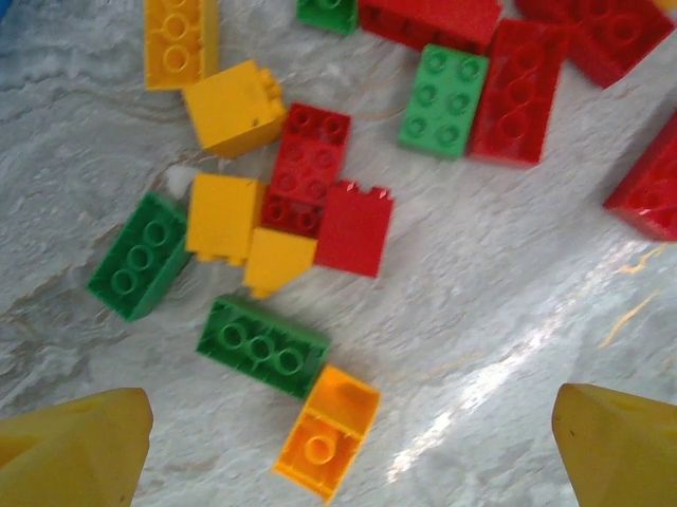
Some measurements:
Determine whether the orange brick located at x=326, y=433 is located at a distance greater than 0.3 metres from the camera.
No

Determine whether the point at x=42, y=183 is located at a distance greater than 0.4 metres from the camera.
No

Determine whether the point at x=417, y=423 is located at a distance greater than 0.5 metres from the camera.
No

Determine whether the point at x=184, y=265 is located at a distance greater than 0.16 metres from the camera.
Yes

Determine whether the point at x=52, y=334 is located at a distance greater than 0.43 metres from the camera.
No

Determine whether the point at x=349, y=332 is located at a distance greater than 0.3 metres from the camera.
No

